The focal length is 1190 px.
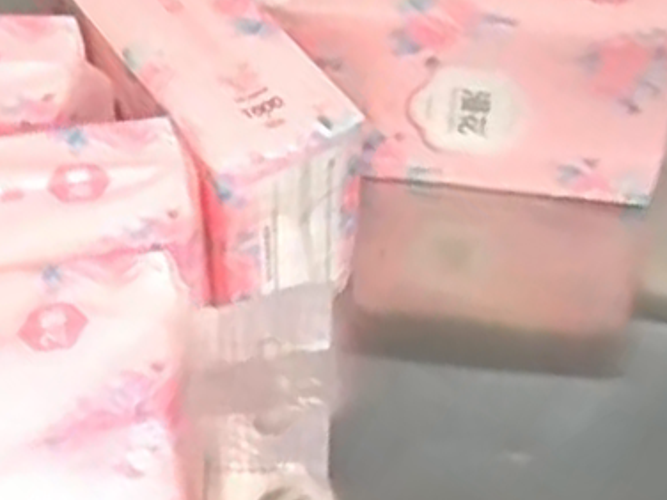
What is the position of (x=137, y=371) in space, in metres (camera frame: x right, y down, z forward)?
(-0.081, 0.050, 0.503)

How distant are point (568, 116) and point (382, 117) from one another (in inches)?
4.42

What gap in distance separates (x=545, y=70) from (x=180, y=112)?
215 mm

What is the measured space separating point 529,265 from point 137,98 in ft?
0.95

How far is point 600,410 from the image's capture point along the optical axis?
640mm

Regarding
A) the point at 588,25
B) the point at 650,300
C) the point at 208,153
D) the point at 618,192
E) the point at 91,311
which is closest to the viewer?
the point at 91,311

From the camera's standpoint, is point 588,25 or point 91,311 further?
point 588,25

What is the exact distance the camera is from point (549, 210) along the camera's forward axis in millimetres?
750

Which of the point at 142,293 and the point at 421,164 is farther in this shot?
the point at 421,164

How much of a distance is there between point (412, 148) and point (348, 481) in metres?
0.21

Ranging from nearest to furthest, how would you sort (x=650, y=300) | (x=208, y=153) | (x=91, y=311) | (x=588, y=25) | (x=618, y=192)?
(x=91, y=311)
(x=208, y=153)
(x=588, y=25)
(x=618, y=192)
(x=650, y=300)

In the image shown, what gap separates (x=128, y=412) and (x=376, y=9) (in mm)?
290

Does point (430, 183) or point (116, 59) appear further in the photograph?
point (430, 183)

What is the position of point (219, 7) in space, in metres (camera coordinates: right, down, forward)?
(-0.064, -0.136, 0.668)

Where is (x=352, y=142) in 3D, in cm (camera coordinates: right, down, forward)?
(1.0, -5.6, 61.5)

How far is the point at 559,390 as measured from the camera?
2.109 feet

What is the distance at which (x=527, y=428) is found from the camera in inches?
25.14

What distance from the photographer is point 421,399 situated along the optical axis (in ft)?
2.06

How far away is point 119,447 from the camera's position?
0.51 m

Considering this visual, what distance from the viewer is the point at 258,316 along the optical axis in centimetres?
54.0

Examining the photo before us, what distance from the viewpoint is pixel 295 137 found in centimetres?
60.1

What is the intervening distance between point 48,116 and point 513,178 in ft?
0.94

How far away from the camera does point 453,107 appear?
0.70m
